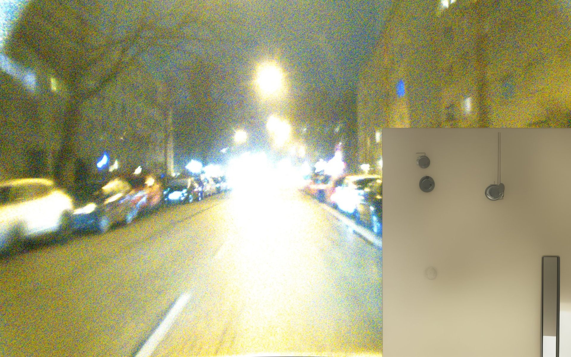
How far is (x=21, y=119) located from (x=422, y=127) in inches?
1179

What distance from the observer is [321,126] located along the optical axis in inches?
1536

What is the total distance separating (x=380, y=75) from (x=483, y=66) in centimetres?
2288

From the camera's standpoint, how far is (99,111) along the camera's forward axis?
4935cm

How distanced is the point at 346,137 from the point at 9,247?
105ft

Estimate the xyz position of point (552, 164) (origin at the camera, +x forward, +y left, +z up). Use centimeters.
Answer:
(409, -223, 9)

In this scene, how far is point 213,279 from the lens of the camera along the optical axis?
7.09 metres

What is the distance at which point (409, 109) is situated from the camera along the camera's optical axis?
38.5m

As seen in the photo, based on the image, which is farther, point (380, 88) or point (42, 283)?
point (380, 88)

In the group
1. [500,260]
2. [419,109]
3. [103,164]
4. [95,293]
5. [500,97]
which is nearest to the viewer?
[500,260]

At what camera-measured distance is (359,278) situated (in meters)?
7.18

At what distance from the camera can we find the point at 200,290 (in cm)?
667

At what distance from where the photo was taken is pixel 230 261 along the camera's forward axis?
844cm

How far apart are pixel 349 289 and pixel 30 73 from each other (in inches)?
1445

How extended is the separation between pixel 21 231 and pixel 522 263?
8.55 metres

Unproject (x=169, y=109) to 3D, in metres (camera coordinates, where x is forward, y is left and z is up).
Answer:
(41.01, 10.32, 5.36)

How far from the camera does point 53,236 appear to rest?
33.6 feet

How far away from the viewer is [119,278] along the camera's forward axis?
23.6 feet

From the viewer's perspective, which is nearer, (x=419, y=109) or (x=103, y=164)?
(x=419, y=109)

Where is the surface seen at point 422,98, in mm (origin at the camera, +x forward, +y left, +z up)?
(38317, -10535, 5882)

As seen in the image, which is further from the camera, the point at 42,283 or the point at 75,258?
the point at 75,258

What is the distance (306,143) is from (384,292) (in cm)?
5347

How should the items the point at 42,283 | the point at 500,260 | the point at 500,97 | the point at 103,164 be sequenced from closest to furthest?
the point at 500,260
the point at 42,283
the point at 500,97
the point at 103,164
